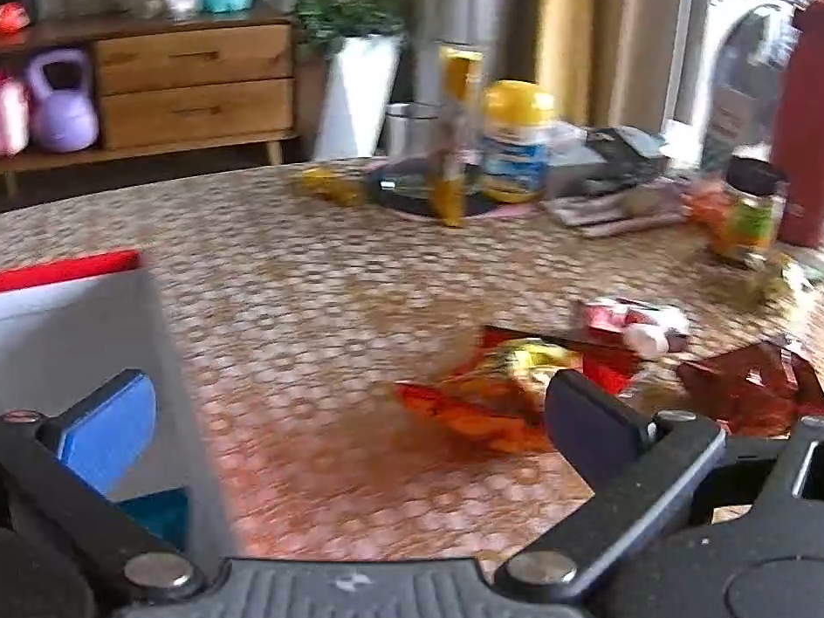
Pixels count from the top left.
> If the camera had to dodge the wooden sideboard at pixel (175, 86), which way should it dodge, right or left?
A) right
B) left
A
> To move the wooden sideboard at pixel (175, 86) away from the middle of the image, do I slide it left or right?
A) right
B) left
B
